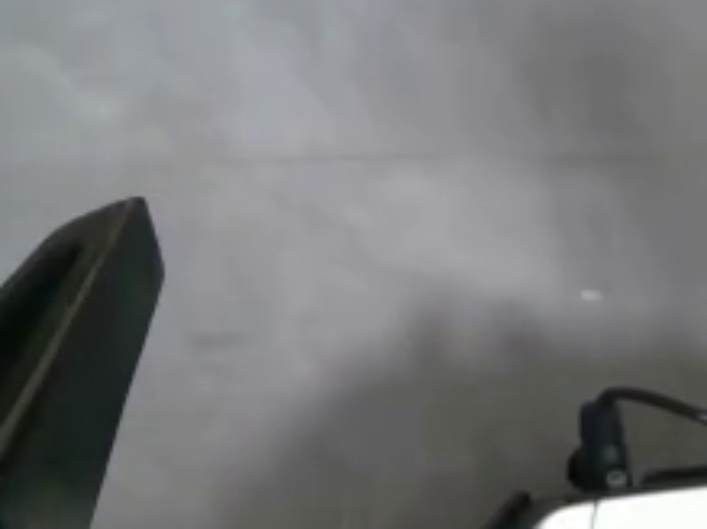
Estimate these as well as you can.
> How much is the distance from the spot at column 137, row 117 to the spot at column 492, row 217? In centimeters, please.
about 27.7 centimeters
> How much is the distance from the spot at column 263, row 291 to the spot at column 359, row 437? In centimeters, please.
about 12.9 centimeters
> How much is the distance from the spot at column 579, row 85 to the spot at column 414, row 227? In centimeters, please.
about 17.6 centimeters
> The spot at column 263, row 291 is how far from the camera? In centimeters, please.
about 79.5 centimeters
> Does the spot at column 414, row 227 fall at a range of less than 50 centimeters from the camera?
no
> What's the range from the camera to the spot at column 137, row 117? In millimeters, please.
about 812 millimeters
